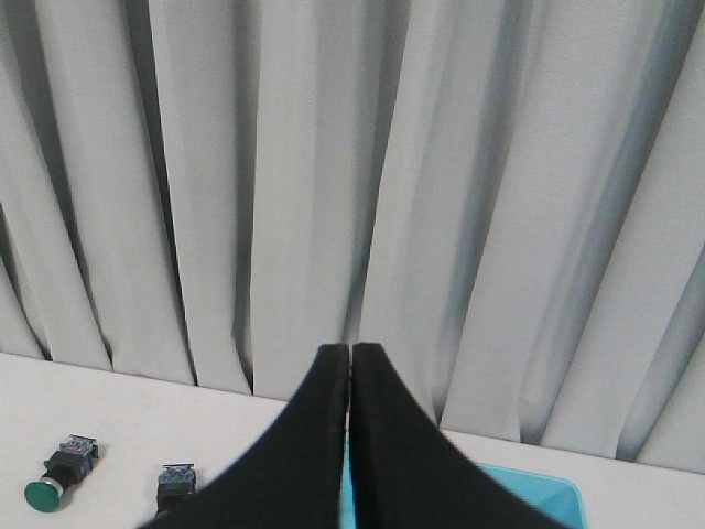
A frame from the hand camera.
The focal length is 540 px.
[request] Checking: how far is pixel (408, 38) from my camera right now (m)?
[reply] around 0.447 m
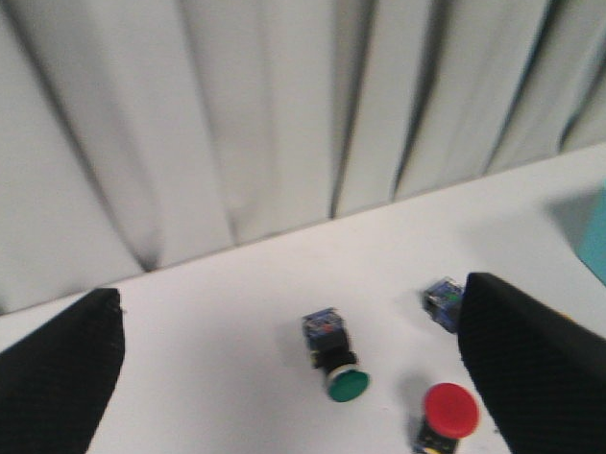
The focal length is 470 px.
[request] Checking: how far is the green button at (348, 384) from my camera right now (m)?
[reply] around 0.408 m
